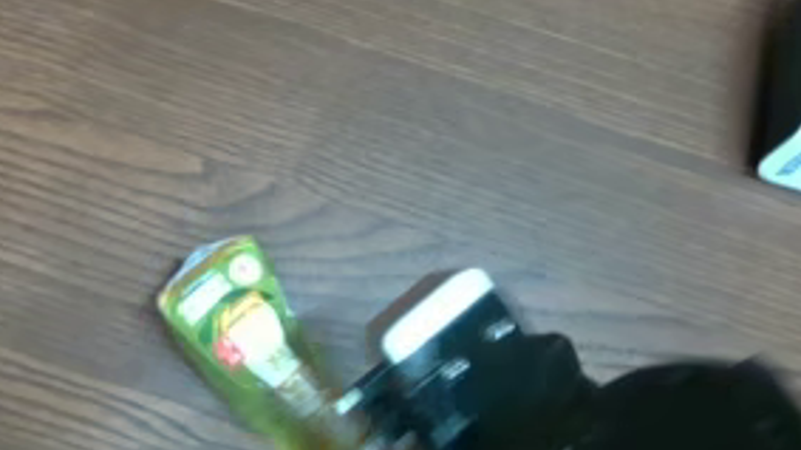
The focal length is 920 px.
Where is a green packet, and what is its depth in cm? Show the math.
Position in the image: (222, 301)
Opposite edges: (229, 403), (310, 351)
Span in pixels = √((310 - 229)² + (403 - 351)²) = 96 px
True span ≈ 4.5 cm
Distance = focal length × true span / span in pixels = 920 × 4.5 / 96 = 43.1 cm
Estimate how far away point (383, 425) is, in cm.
29.9
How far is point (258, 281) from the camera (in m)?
0.413
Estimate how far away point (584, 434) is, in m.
0.231
